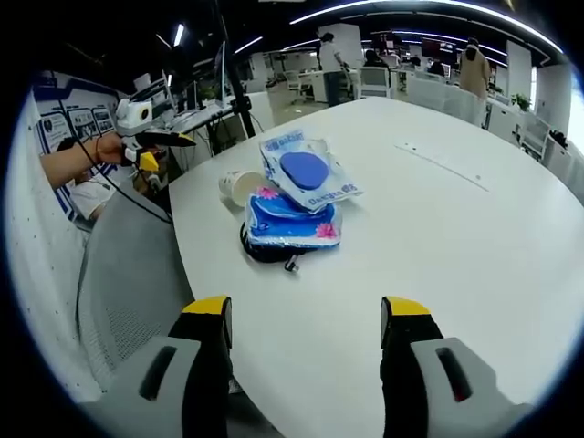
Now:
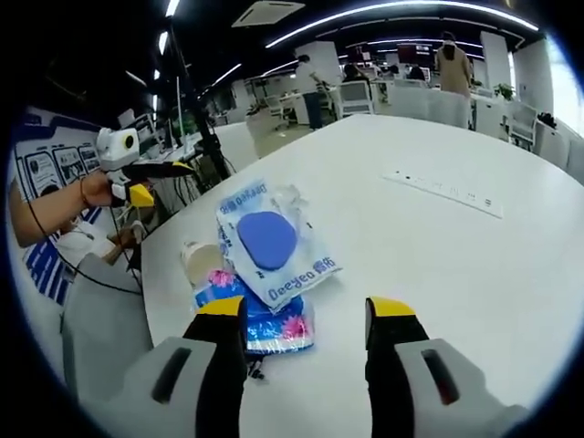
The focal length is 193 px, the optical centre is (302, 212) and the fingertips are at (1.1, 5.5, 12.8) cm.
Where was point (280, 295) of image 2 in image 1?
[318, 202]
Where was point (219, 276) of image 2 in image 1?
[265, 191]
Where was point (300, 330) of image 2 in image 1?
[329, 233]
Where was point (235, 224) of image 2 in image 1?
[278, 158]
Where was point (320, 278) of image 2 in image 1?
[347, 195]
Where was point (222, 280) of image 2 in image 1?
[268, 194]
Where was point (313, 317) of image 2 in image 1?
[340, 224]
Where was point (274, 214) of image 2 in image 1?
[310, 155]
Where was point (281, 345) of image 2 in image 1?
[314, 242]
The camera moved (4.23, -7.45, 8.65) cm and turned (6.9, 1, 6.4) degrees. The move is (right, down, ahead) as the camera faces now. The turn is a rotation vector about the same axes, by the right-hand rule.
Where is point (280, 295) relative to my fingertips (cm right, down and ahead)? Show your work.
Same point in image 1: (318, 202)
Lens distortion: too large to triangulate
Estimated depth ≈ 19.8 cm
Right of the camera ≈ -2.4 cm
Down from the camera ≈ 9.1 cm
Offset = (right, down, depth) - fingertips = (-2.4, 9.1, 19.8) - (1.1, 5.5, 12.8) = (-3.5, 3.6, 7.0) cm
Is that point where the fingertips would close? no
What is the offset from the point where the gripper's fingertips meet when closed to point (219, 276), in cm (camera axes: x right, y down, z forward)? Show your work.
Same point in image 1: (265, 191)
Lens distortion: too large to triangulate
Estimated depth ≈ 23.1 cm
Right of the camera ≈ -11.1 cm
Down from the camera ≈ 8.5 cm
Offset = (right, down, depth) - fingertips = (-11.1, 8.5, 23.1) - (1.1, 5.5, 12.8) = (-12.2, 3.0, 10.3) cm
Is that point where the fingertips would close? no
